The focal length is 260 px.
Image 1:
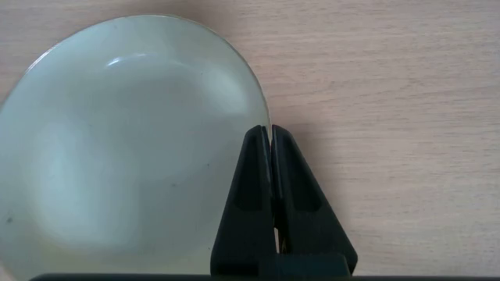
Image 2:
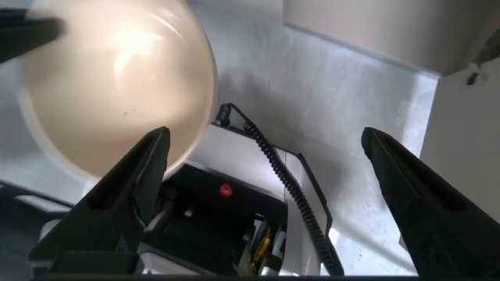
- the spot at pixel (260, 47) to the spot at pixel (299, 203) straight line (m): 0.479
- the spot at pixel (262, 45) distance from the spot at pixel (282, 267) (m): 0.591
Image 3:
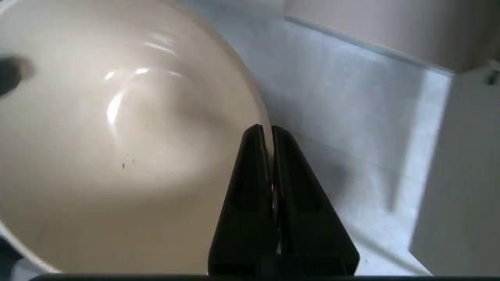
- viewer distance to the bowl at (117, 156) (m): 0.163
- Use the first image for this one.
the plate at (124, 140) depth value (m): 0.159
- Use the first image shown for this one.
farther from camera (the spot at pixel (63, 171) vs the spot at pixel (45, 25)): spot at pixel (45, 25)
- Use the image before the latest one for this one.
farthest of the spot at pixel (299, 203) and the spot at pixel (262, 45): spot at pixel (262, 45)
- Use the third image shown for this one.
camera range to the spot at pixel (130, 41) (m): 0.141
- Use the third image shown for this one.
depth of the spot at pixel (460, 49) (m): 0.514
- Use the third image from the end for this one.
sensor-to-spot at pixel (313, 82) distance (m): 0.169
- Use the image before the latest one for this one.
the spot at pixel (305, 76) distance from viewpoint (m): 0.744
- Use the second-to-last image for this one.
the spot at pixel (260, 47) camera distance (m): 0.758
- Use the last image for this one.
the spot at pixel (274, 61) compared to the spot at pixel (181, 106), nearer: spot at pixel (181, 106)
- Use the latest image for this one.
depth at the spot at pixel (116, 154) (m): 0.163
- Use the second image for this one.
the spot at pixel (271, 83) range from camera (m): 0.758
